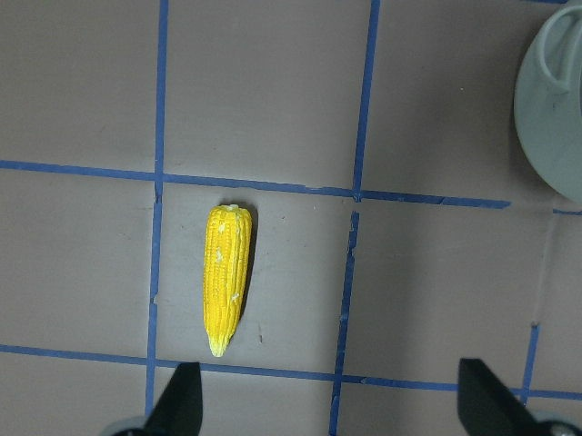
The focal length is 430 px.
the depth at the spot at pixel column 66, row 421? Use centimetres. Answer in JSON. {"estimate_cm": 54.5}
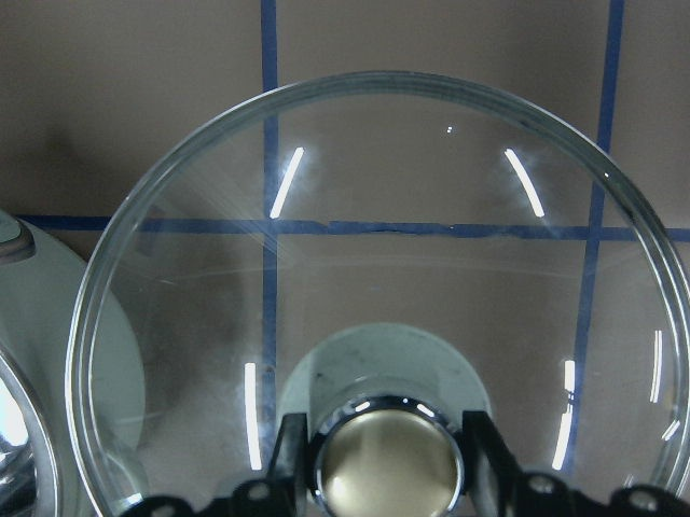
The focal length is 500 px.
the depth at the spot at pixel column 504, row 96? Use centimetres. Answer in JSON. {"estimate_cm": 19.0}
